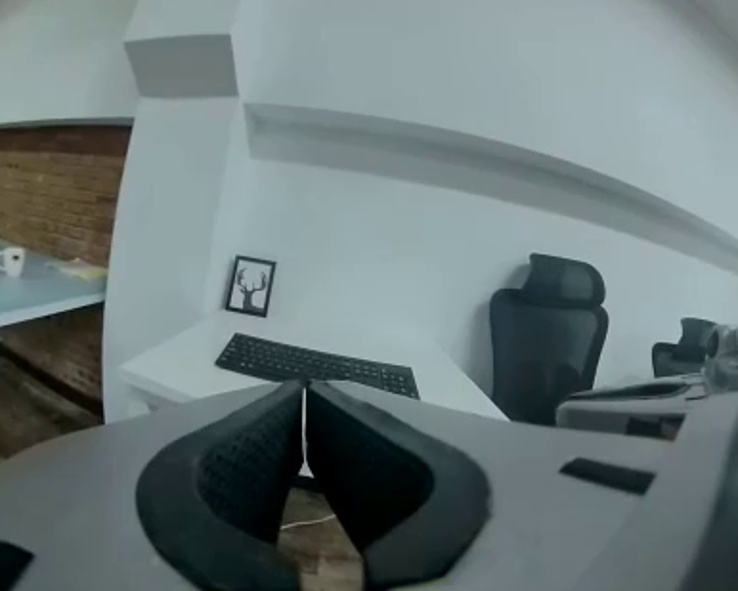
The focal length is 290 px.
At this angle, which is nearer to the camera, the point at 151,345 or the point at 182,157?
the point at 182,157

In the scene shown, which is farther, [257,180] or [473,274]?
[473,274]

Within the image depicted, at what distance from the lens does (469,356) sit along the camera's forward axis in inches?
43.83

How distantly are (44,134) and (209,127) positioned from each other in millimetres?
1126

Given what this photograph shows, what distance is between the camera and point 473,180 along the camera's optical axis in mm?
1010

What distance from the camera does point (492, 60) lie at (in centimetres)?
78.8

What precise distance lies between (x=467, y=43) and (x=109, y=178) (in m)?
1.52

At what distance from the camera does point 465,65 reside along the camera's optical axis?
0.78m

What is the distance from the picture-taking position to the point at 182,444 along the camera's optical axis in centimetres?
6.1

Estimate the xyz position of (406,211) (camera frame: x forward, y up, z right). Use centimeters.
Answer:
(100.2, 29.3, 13.8)

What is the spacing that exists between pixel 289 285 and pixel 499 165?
90.5 centimetres

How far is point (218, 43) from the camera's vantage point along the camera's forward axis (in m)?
0.54

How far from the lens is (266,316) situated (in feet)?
3.14

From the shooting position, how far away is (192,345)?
0.60 m

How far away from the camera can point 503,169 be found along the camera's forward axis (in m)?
1.02

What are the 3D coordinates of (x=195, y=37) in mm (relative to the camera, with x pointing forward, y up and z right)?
(507, 723, -459)

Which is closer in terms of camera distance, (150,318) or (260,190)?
(150,318)

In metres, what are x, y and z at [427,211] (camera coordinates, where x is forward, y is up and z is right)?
(1.010, 0.293, 0.214)

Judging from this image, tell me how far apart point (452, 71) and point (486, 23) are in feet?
0.94

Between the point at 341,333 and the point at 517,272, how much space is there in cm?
69.5

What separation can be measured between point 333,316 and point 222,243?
460mm
